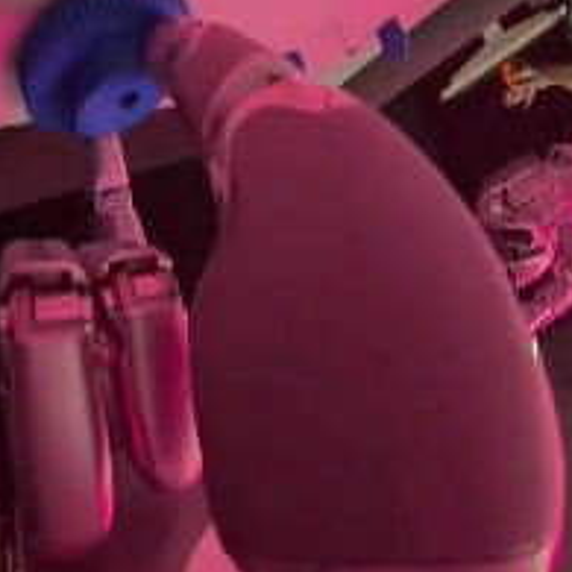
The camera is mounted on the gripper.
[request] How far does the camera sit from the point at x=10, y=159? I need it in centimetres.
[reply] roughly 13.2 centimetres
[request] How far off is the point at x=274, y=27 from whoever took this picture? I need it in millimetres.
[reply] roughly 174 millimetres
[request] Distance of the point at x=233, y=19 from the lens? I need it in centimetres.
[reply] roughly 14.3 centimetres
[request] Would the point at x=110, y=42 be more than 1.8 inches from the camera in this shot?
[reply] yes
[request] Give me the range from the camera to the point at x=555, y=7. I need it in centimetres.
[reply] roughly 123.1 centimetres
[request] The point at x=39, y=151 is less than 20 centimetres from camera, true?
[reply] yes
